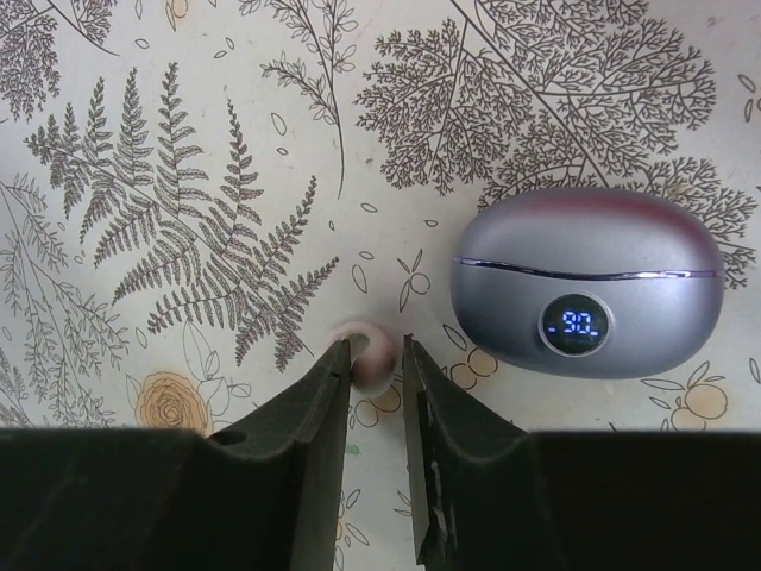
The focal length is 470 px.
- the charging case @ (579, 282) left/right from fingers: 4.7 centimetres right
